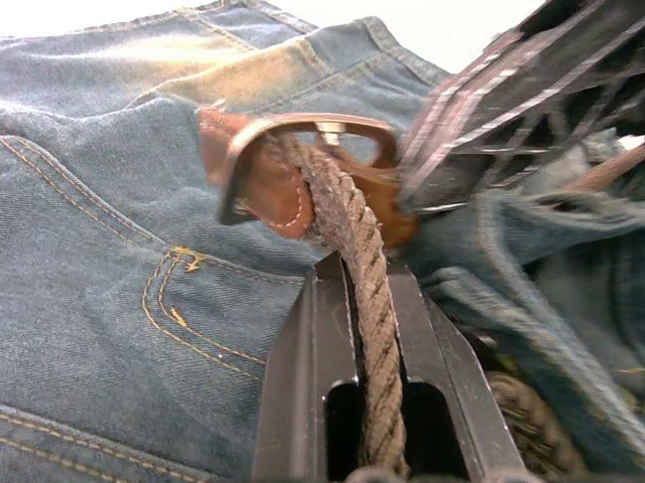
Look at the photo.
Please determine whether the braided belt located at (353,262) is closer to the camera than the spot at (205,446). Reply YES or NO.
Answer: YES.
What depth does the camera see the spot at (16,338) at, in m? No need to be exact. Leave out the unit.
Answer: 0.13
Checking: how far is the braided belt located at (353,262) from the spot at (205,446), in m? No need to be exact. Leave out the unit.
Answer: 0.08
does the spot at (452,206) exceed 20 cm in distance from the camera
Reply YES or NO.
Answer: NO.
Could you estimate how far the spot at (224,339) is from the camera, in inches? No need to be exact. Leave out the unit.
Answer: 5
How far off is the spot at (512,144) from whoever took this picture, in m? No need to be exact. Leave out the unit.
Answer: 0.09
